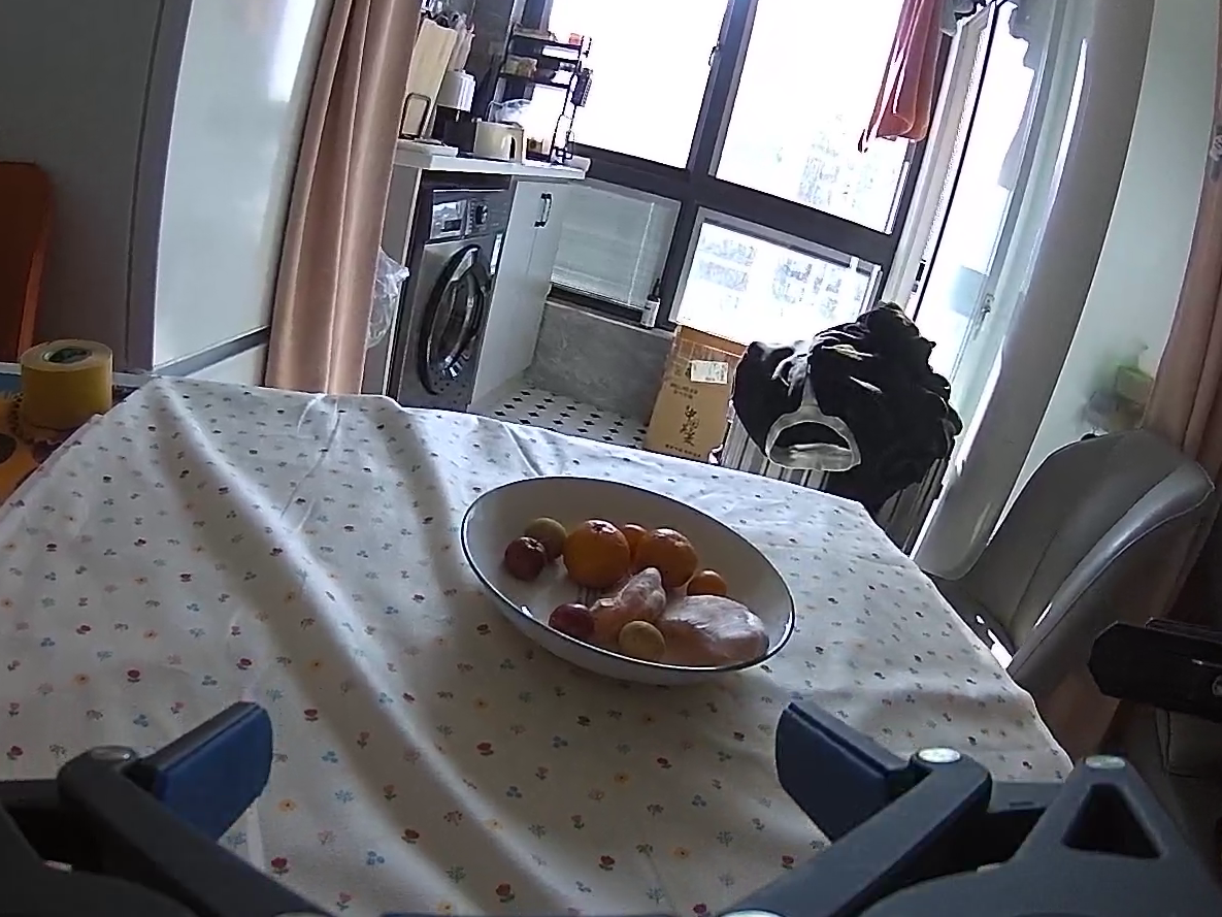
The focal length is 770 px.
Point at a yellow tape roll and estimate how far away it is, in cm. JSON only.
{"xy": [62, 380], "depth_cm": 51.6}
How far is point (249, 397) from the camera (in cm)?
64.6
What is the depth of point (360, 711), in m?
0.350
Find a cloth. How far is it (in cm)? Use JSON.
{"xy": [223, 543], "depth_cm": 44.0}
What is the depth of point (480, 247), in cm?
211.7
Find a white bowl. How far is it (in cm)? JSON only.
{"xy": [497, 515], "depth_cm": 49.1}
